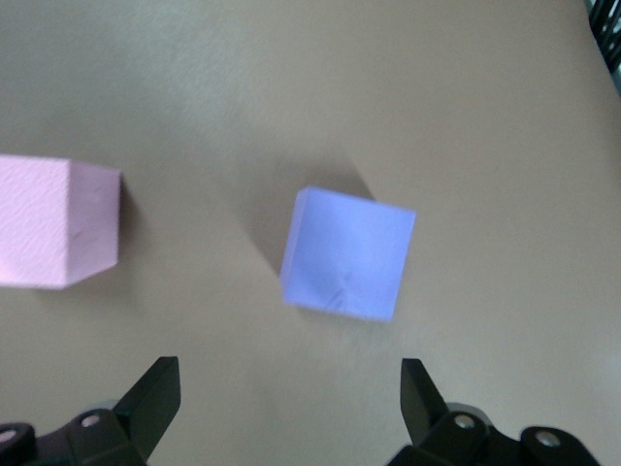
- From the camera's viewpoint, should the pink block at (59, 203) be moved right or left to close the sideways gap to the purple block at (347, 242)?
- right
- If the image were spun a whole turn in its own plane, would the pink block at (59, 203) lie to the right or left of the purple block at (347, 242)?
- left
